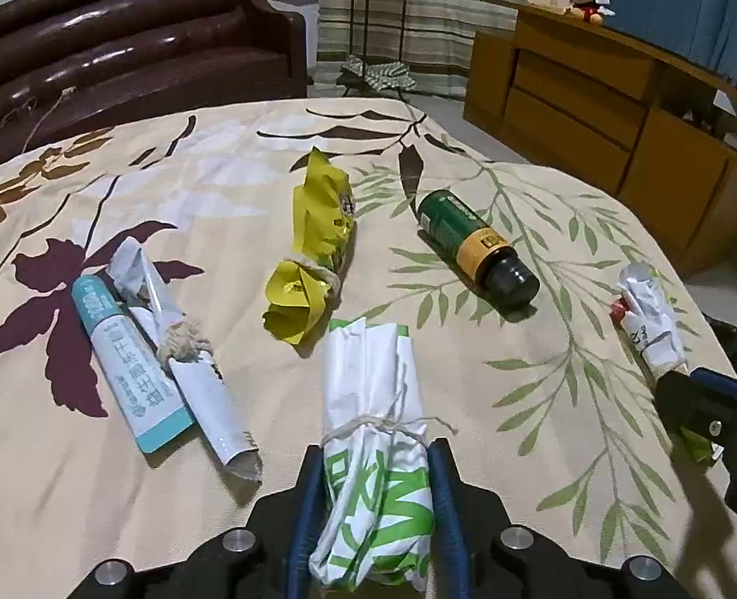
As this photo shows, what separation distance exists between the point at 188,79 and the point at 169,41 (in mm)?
488

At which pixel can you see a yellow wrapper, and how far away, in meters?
[318, 252], 0.178 meters

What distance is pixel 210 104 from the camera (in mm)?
1658

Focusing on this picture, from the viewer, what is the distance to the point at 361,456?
101 mm

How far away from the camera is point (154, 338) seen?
5.72 inches

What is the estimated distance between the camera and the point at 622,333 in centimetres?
17.1

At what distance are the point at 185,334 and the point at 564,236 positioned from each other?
0.197m

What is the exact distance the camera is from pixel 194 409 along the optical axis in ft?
0.404

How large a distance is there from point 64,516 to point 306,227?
0.476 feet

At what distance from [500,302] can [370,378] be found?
86mm

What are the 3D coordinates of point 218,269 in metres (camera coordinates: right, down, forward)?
(-0.068, -0.015, 0.189)

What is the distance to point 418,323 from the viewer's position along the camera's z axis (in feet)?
0.561

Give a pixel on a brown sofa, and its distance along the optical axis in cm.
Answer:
[110,62], 157.5 cm

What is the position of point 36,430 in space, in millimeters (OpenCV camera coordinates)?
(-127, 45, 123)

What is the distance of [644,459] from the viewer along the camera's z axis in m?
0.126

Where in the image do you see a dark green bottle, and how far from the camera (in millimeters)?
(476, 248), 183 millimeters

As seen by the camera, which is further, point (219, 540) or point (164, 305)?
point (164, 305)

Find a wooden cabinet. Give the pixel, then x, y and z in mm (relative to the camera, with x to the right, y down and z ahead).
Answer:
(617,111), at (847, -681, 1221)

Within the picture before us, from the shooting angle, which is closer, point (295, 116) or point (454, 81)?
point (295, 116)

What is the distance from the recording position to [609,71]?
3.822 feet

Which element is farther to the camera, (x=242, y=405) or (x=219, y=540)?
(x=242, y=405)

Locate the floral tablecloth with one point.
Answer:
[19,512]
